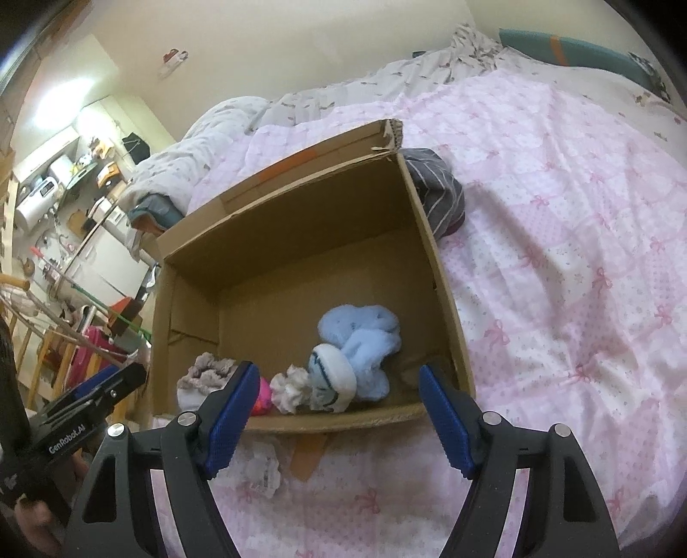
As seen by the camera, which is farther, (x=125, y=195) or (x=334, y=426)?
(x=125, y=195)

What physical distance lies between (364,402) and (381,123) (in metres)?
0.344

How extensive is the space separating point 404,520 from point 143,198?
2.385 feet

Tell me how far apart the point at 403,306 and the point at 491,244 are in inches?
4.88

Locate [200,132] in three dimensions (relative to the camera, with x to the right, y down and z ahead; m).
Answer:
(-0.596, -0.695, 0.838)

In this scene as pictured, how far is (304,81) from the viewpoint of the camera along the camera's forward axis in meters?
1.158

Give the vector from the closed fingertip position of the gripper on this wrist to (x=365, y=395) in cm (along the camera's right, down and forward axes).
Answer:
(1.7, 4.0, 6.8)

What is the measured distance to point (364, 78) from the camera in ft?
3.056

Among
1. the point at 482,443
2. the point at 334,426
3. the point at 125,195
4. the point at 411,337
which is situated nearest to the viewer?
the point at 482,443

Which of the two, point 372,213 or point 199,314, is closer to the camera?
point 372,213

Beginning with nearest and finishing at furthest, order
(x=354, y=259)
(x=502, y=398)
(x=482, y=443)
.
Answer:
(x=482, y=443)
(x=502, y=398)
(x=354, y=259)

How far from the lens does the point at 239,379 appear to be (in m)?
0.098

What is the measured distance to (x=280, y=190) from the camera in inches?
8.71

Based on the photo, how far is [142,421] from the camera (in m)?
1.085

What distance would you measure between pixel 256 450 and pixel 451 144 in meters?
0.517

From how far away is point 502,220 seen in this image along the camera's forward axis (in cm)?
25.0

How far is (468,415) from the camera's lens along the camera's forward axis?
7.5 centimetres

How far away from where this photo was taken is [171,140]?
8.363 ft

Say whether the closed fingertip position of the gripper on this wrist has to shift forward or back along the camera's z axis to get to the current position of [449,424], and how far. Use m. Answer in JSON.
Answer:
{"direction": "back", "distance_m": 0.052}

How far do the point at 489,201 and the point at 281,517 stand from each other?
1.328ft

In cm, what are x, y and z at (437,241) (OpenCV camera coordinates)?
(11.3, -6.6, 29.2)

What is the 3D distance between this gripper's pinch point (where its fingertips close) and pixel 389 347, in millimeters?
78

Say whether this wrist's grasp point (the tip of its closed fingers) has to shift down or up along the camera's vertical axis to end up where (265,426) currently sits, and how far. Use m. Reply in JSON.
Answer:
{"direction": "down", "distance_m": 0.050}

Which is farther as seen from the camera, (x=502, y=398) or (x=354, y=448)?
(x=354, y=448)

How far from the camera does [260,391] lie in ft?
0.823

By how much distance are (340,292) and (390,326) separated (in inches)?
2.98

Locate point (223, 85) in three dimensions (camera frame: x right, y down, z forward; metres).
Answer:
(-0.715, -1.292, 1.096)
